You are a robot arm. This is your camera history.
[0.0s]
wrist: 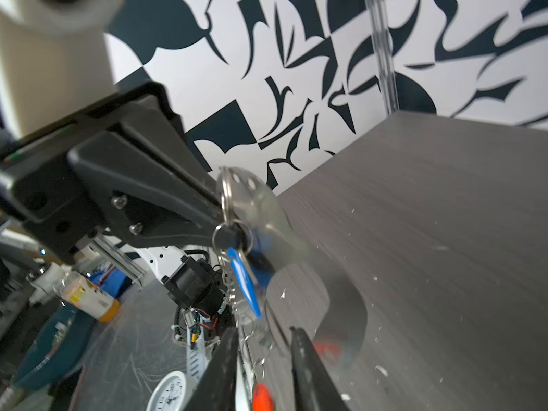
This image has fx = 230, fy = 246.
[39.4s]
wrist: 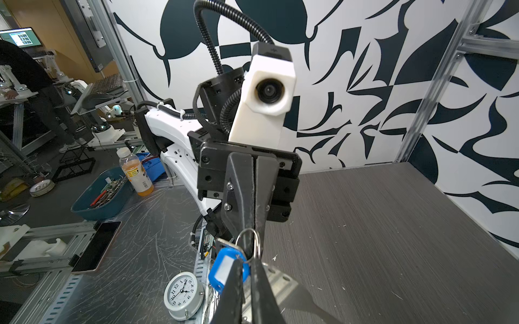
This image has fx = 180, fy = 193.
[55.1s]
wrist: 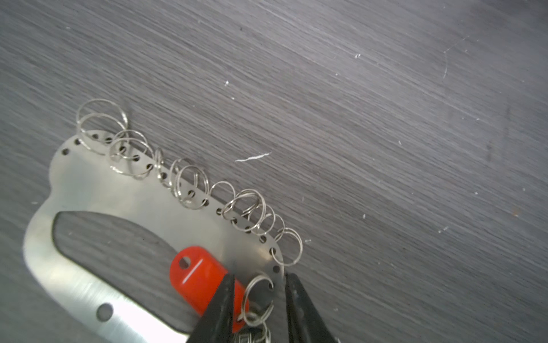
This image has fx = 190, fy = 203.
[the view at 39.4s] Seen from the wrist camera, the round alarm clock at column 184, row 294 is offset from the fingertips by 5.8 inches left.
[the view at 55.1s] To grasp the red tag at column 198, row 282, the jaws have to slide left.
